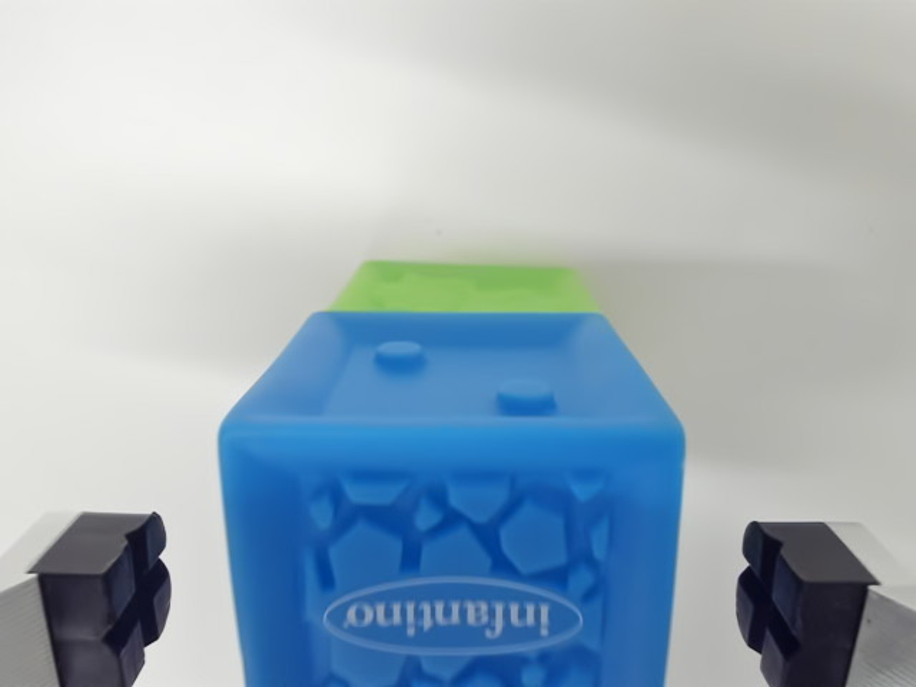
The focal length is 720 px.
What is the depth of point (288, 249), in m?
0.182
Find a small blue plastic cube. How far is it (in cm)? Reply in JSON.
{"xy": [452, 485], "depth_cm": 8.5}
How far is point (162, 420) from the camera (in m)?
0.196
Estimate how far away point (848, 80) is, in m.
0.170
